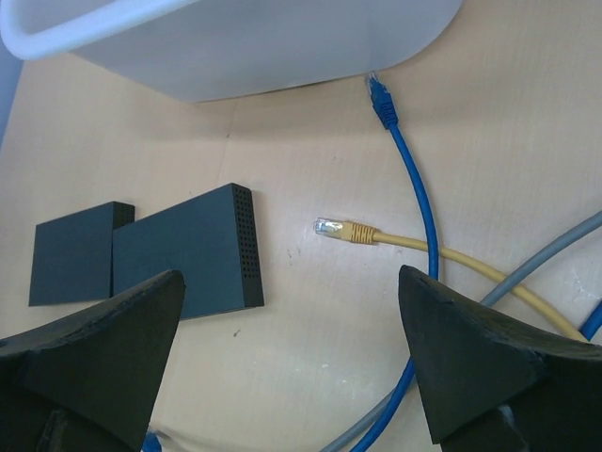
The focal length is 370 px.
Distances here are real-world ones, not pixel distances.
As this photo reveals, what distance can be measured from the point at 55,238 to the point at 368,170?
0.39m

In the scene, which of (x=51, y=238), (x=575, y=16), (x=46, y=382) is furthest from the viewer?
(x=51, y=238)

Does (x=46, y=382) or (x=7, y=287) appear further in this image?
(x=7, y=287)

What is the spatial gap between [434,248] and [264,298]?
13.7 centimetres

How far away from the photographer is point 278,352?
28.0 centimetres

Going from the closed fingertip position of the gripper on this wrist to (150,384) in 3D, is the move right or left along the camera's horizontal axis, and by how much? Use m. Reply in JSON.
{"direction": "left", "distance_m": 0.043}

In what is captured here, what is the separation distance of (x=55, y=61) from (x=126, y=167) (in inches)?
11.85

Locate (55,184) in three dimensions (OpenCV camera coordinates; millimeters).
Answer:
(-344, -62, 511)

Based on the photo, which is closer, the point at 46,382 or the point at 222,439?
the point at 46,382

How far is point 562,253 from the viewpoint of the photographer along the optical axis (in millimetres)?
197

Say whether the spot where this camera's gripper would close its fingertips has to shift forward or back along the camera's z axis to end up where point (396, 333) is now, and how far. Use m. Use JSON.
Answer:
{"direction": "forward", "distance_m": 0.088}

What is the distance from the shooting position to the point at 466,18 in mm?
245

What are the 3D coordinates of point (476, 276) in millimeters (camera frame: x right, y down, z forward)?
(102, 28, 218)

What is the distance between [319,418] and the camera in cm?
25.4

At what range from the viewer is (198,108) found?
374mm

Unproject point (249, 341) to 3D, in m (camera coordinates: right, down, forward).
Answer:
(-0.042, 0.089, 0.295)

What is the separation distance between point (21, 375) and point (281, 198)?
0.803 feet

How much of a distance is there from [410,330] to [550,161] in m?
0.14

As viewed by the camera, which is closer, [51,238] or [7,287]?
[51,238]

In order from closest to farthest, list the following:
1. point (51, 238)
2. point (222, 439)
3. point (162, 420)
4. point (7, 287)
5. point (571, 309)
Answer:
1. point (571, 309)
2. point (222, 439)
3. point (162, 420)
4. point (51, 238)
5. point (7, 287)

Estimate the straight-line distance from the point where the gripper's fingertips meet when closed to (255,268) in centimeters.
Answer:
14.8

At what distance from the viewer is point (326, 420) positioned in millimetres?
251

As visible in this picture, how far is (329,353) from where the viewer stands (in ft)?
0.85

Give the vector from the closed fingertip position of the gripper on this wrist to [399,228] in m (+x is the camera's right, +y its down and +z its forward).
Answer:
(0.069, -0.019, 0.098)

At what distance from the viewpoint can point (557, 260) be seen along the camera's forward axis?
19.8 centimetres

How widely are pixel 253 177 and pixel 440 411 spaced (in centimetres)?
25.1

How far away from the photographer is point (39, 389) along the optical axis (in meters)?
0.07
